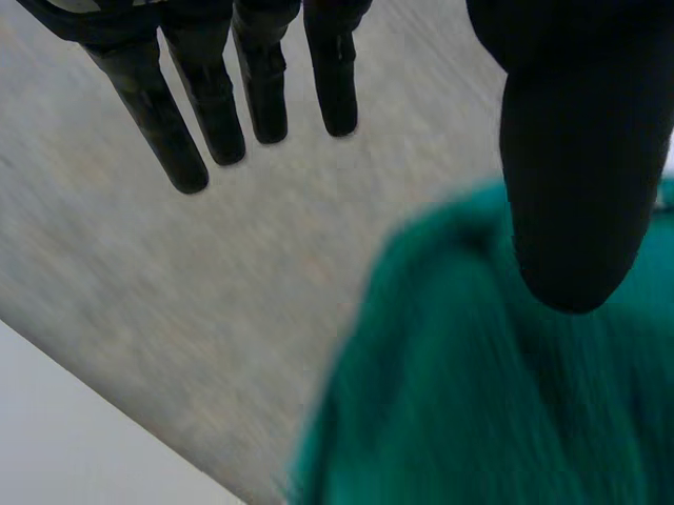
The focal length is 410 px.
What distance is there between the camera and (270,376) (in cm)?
48.4

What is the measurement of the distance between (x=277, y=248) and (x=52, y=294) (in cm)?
24.2

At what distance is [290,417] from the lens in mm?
491

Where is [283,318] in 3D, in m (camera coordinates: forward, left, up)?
(0.486, 0.064, -0.073)

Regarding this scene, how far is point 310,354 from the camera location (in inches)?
19.43

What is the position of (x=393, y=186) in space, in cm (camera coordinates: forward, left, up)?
(50.9, -6.8, 8.5)

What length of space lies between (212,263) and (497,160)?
0.383 m

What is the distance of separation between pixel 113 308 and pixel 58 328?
0.058m

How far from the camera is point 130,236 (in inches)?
17.65

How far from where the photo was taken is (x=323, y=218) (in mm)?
492

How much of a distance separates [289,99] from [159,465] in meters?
0.419

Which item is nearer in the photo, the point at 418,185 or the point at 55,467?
the point at 55,467

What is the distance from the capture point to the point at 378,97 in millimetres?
501

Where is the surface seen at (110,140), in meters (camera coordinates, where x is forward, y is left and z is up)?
(0.441, 0.245, 0.125)

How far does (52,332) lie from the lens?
0.435 metres

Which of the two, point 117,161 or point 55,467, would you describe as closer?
point 55,467

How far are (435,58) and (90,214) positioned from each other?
0.444 m

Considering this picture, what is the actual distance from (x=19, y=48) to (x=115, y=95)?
98 millimetres

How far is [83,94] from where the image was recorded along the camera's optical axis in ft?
1.424

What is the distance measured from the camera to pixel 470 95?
52.7 cm
